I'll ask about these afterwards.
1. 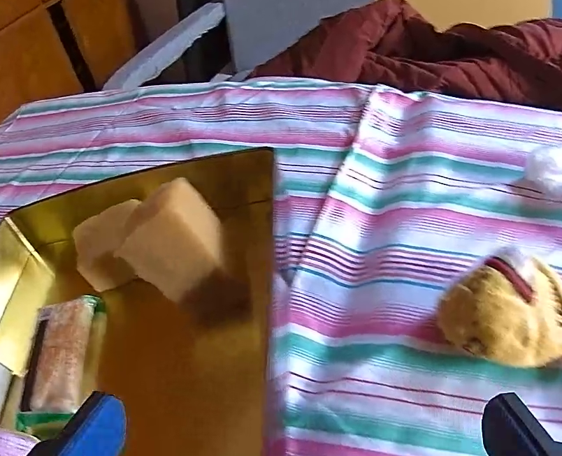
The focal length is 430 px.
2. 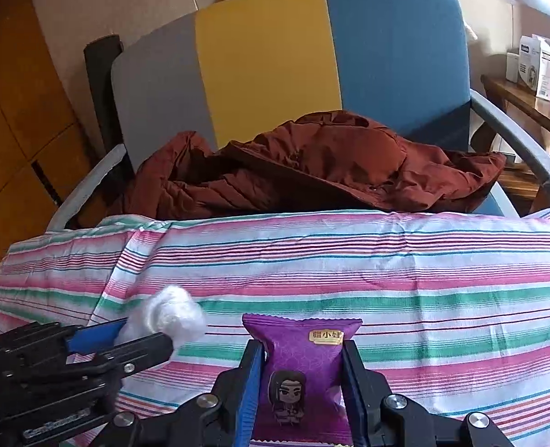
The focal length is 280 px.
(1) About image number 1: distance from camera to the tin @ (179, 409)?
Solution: 23.5 cm
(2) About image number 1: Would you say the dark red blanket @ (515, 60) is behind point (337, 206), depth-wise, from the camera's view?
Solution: yes
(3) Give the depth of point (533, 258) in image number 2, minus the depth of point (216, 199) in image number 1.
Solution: -13.7 cm
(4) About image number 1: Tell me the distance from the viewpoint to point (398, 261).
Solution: 27.5 cm
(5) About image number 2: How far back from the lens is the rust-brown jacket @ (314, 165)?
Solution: 39.3 cm
